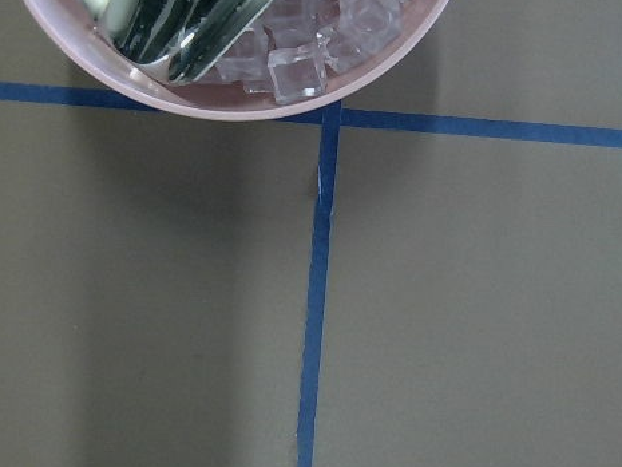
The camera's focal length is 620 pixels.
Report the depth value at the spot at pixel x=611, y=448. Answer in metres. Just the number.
0.351
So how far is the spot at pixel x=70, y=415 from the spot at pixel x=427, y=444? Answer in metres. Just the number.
0.201
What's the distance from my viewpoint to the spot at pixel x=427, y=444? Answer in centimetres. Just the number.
35.2
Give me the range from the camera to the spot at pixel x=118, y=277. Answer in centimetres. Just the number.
35.1
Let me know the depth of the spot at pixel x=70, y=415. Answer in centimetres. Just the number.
35.5
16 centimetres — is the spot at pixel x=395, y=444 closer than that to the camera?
Nope
